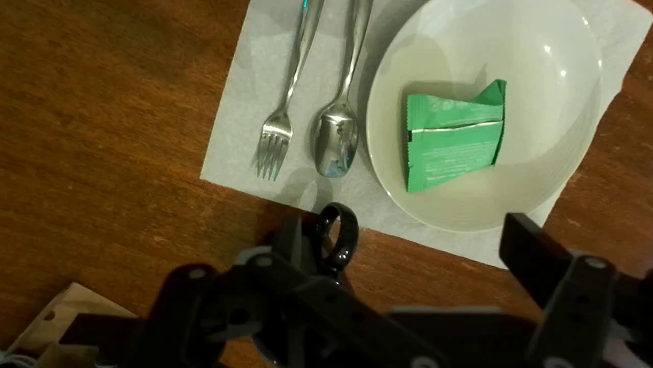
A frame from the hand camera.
> Along the viewing direction, how far away is pixel [372, 84]? No need to be exact.
0.30 m.
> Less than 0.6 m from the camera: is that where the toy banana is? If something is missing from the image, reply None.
None
> Which is nearer to us in this shot, pixel [497, 271] or the spoon? If something is missing from the image, reply None.
The spoon.
> Locate the paper placemat and estimate the distance from the camera (m). If something is missing from the image, reply None.
[255, 96], 0.31 m
